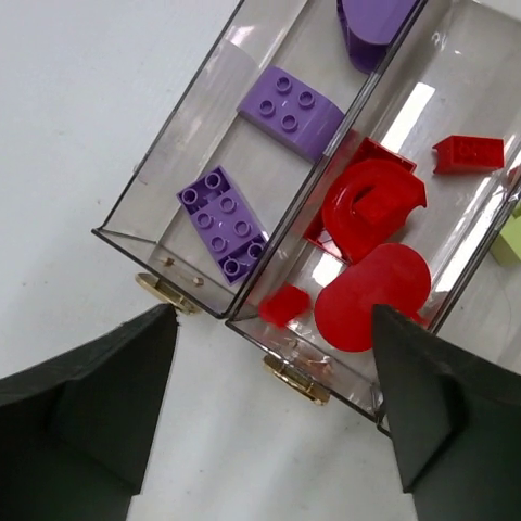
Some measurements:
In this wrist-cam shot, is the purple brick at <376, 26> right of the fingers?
Yes
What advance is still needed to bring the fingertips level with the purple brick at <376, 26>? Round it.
Roughly 15 cm
